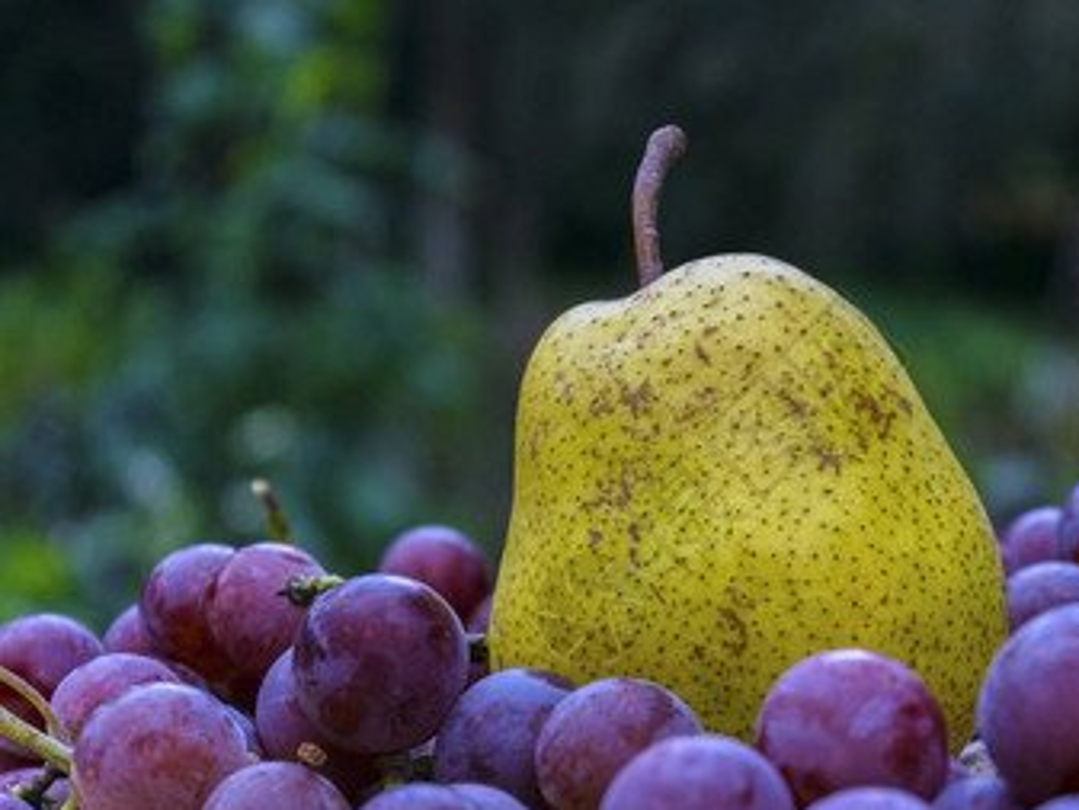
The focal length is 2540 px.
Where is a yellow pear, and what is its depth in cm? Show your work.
Pixel: (734, 494)
Edge pixels: (529, 372), (997, 641)
Apparent size = √((997 - 529)² + (641 - 372)²) = 540 px
Actual size ≈ 7.3 cm
Distance from the camera = focal length × actual size / apparent size = 2540 × 7.3 / 540 = 34.3 cm
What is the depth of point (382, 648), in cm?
30.3
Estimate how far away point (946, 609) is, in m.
0.34
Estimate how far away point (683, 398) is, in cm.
34.4
